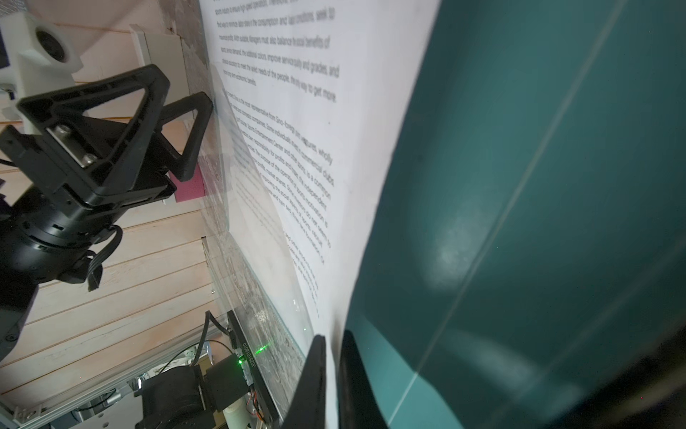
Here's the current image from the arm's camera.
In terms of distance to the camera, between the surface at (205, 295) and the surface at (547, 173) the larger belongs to the surface at (205, 295).
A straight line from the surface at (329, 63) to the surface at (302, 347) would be 6.8 in long.
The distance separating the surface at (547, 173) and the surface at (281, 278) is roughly 6.4 in.
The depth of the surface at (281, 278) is 7.1 in.
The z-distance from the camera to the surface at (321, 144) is 3.5 in.
